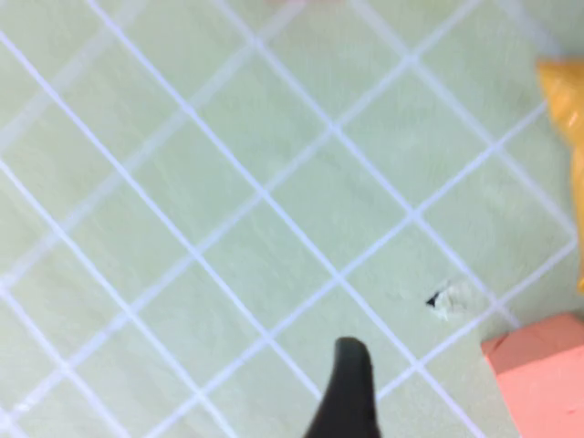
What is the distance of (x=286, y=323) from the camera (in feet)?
0.769

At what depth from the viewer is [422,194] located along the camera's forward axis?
22.2cm

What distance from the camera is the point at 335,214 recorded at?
0.228m

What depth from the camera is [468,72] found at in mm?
217

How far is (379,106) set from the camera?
22.2 cm

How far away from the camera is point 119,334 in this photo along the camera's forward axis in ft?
0.806

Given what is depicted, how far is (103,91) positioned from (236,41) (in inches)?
2.39

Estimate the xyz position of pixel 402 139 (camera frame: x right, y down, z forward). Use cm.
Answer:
(4.5, -3.7, 22.2)

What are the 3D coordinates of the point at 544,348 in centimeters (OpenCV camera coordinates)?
(8.8, 4.0, 19.3)

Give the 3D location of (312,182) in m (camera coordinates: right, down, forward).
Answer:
(0.009, -0.020, 0.228)

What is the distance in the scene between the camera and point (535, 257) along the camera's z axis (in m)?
0.218

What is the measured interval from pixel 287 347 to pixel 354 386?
0.144 metres

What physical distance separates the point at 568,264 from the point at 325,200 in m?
0.098

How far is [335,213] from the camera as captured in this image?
228 millimetres

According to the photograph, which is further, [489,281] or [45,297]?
[45,297]

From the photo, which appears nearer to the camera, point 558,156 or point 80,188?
point 558,156

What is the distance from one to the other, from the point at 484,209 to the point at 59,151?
17.9 cm

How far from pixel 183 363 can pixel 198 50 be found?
13.3 cm

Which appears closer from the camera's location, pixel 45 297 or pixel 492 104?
pixel 492 104

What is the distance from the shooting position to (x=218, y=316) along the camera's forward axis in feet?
0.780

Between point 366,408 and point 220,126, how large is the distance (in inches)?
6.42
